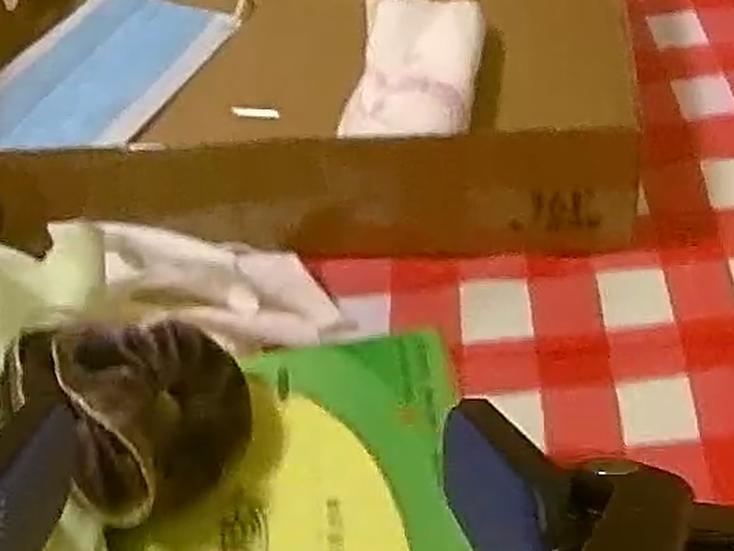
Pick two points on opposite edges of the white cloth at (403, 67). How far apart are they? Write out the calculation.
Physical span ~ 5.2 cm
Edge pixels: (365, 60), (473, 80)
Span in pixels = sqrt((473 - 365)**2 + (80 - 60)**2) = 110 px
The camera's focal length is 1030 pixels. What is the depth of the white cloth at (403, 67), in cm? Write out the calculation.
Depth = focal length * physical span / span in pixels = 1030 * 5.2 / 110 = 48.7 cm
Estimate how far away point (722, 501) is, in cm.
30.3
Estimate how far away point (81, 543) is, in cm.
22.3
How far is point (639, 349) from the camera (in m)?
0.36
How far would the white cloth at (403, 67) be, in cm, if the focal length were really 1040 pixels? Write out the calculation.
Depth = focal length * physical span / span in pixels = 1040 * 5.2 / 110 = 49.2 cm
